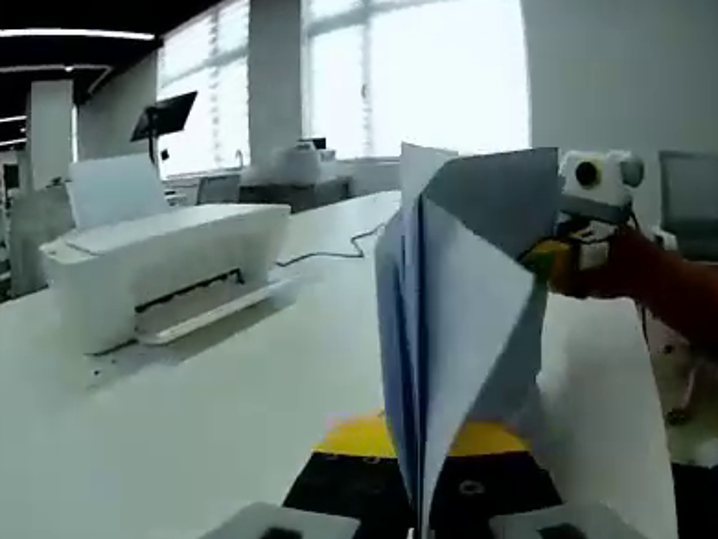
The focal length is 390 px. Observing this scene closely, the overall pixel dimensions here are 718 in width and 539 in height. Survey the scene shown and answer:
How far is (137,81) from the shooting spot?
4.17 metres

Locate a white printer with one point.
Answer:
(164, 269)

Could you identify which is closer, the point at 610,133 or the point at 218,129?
the point at 610,133

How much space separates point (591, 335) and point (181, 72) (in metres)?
4.60

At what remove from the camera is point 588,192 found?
30.8 centimetres

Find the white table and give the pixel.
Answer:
[72, 438]

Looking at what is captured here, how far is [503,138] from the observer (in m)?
2.22

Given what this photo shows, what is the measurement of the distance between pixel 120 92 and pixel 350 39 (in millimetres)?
4031

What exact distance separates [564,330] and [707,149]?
2.23 m

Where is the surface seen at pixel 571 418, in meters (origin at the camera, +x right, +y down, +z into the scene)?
(0.183, 0.138, 0.289)

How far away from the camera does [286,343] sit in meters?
0.50

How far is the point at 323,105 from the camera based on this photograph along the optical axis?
2.85m

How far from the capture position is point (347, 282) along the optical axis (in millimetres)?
716

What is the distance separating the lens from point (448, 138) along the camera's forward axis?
2415 mm

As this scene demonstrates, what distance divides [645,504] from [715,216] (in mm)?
1643

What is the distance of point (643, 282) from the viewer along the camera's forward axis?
0.33m

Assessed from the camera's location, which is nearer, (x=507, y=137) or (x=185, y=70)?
(x=507, y=137)

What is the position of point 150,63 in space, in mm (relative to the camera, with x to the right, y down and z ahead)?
(-2809, -2526, 3953)

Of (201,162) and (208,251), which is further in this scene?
(201,162)
